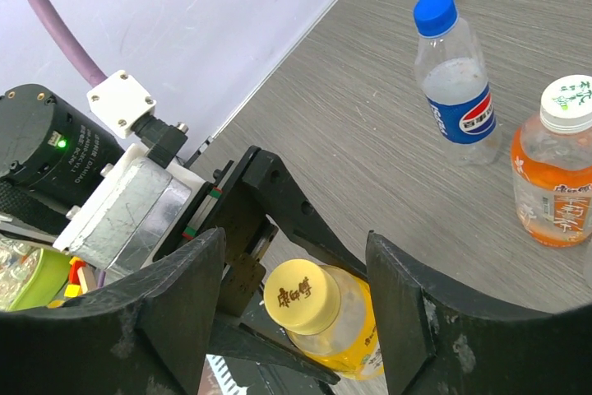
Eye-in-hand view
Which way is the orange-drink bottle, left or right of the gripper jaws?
Aligning the TCP with the orange-drink bottle requires a shift to the right.
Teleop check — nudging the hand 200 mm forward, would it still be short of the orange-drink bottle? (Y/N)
N
